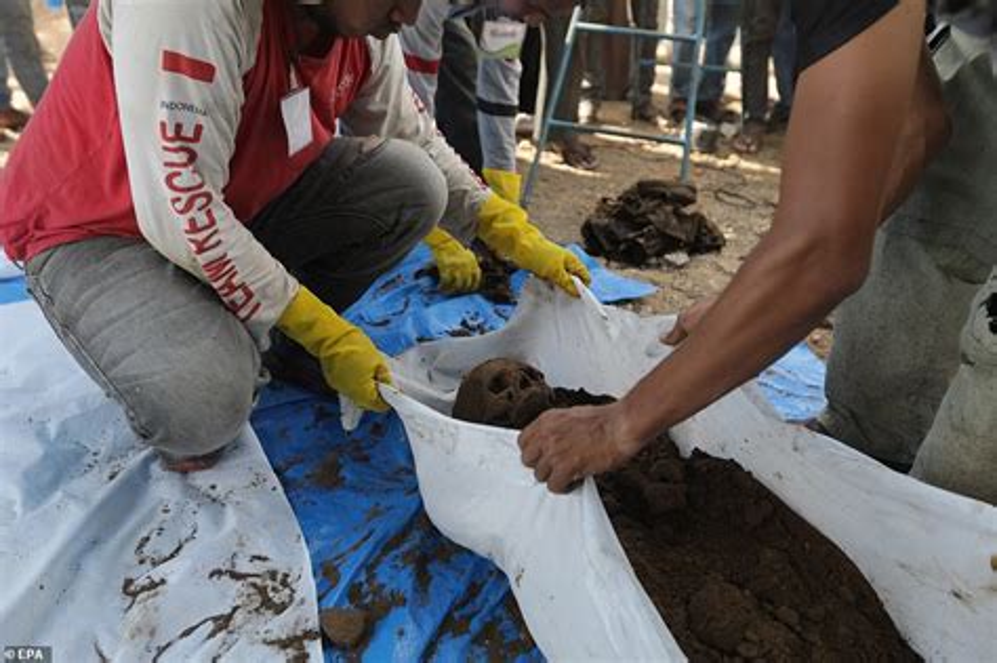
camera-to-yellow rubber glove @ [337, 350] distance: 2.05 m
deeper of the id badge @ [297, 118] and the spot at pixel [688, 367]: the id badge @ [297, 118]
distance between the human skull @ [503, 394] and the yellow rubber glove @ [337, 350]: 0.29 m
farther object (the spot at pixel [823, 95] | the spot at pixel [205, 51]): the spot at pixel [205, 51]
measured depth of the human skull @ [503, 394]: 2.03 m
